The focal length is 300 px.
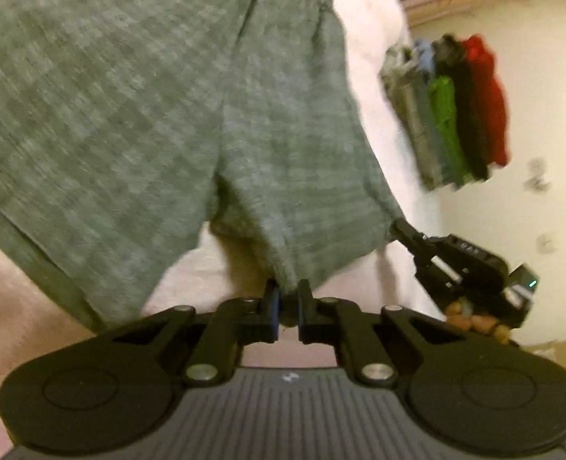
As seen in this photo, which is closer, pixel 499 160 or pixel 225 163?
pixel 225 163

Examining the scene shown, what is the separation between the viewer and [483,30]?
1.201m

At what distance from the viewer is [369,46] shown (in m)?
0.463

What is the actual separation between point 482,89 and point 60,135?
63.0 cm

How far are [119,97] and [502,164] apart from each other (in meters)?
0.720

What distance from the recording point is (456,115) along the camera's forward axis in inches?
19.87

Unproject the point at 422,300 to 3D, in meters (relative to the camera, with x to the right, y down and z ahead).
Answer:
(0.255, 0.131, 0.496)

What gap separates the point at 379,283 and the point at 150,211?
0.982 feet

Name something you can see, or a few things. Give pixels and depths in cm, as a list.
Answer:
- green checked shorts (143, 110): 12.9 cm

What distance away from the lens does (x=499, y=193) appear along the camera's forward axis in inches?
47.52

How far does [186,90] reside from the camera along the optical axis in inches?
5.88

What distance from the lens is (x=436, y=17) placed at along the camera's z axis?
1325mm

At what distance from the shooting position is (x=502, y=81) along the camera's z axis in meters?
1.168

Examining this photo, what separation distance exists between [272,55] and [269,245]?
6.23 inches

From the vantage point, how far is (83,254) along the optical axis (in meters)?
0.105

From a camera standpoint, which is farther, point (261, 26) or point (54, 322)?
point (261, 26)

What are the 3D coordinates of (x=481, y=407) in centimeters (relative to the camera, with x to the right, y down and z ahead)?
(4.0, 3.7, 4.2)

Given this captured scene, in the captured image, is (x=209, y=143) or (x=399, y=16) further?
(x=399, y=16)
